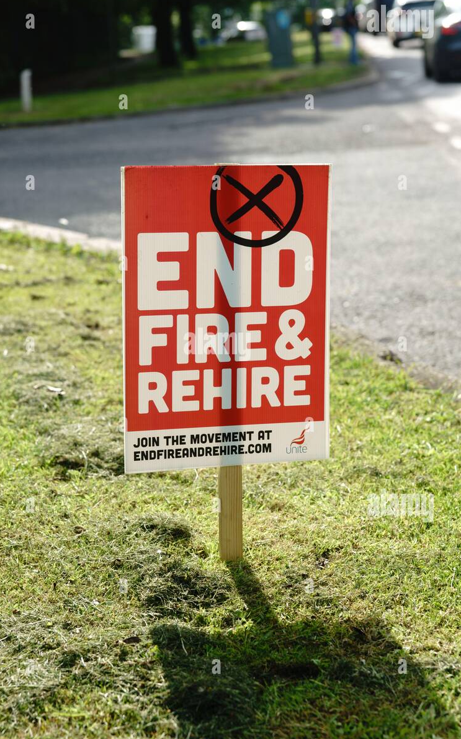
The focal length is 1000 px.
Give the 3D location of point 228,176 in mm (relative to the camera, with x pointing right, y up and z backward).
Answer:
(-6, 583, -3026)

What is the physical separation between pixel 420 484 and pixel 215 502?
2.53ft

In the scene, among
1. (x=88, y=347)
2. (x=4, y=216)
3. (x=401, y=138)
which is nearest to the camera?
(x=88, y=347)

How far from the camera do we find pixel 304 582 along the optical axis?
3114 millimetres

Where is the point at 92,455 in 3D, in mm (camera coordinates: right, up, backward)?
(-562, -348, -4054)

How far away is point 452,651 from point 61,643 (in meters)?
1.09

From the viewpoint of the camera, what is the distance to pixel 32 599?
9.85 ft

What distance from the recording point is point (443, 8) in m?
20.2

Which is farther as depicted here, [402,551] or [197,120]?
[197,120]

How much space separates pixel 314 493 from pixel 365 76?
889 inches

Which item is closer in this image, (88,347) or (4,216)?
(88,347)

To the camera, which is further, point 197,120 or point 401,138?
point 197,120

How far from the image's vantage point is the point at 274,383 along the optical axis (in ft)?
10.4

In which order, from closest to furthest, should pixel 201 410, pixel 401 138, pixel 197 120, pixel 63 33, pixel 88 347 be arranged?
pixel 201 410, pixel 88 347, pixel 401 138, pixel 197 120, pixel 63 33

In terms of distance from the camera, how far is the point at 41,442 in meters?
4.15

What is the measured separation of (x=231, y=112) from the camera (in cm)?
1861

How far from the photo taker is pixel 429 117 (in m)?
16.0

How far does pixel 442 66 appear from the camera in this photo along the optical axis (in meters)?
20.4

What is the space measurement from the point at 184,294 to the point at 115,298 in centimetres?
335

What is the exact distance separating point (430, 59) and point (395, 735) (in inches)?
815

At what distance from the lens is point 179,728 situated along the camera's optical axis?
8.04 ft

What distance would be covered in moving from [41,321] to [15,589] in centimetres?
292

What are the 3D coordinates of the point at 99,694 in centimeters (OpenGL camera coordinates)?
(-34, -84, -257)
